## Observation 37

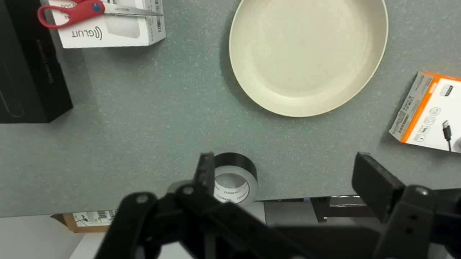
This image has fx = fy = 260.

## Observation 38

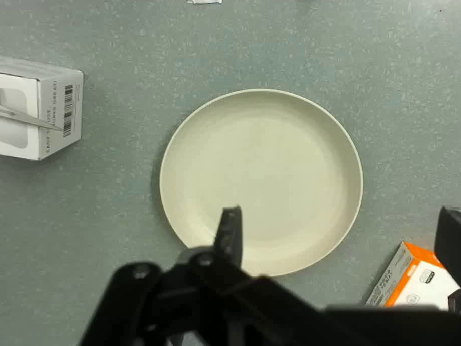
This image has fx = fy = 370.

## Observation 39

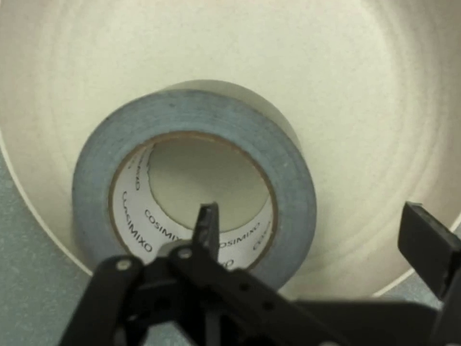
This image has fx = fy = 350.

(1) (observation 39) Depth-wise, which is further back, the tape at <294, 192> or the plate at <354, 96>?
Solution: plate
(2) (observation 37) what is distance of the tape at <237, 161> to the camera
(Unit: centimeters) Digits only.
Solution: 53.8
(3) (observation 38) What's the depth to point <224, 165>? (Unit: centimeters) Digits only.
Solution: 48.2
